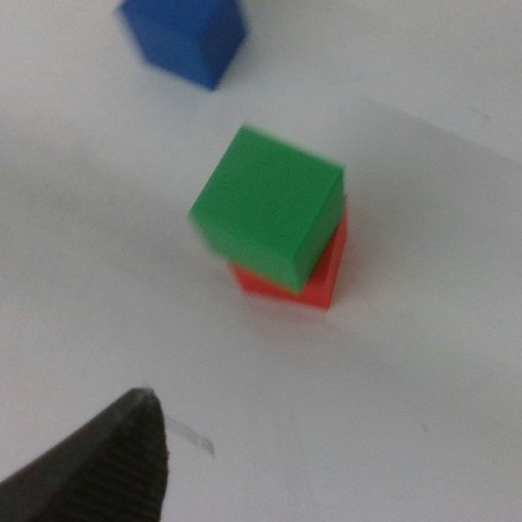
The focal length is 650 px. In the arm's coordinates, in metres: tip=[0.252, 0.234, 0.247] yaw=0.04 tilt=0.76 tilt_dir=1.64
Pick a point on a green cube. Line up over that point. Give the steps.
Green cube: pixel (267, 203)
Going straight down, the gripper lands at: (355, 506)
Gap right in the picture ≈ -0.039 m
Gap up in the picture ≈ 0.120 m
Picture right, in the arm's axes = (cos(yaw), sin(yaw)) = (cos(0.04), sin(0.04)) = (0.999, 0.040)
Picture up, in the arm's axes = (-sin(yaw), cos(yaw)) = (-0.040, 0.999)
Move = gap right · picture right + gap up · picture up = -0.039 · (0.999, 0.040) + 0.120 · (-0.040, 0.999) = (-0.044, 0.118) m
Goal = tip + move = (0.252, 0.234) + (-0.044, 0.118) = (0.208, 0.352) m
Distance to move = √((-0.044)² + 0.118²) = 0.126 m
Lined up before the move (within 0.02 m)? 0.126 ≥ 0.02, so no
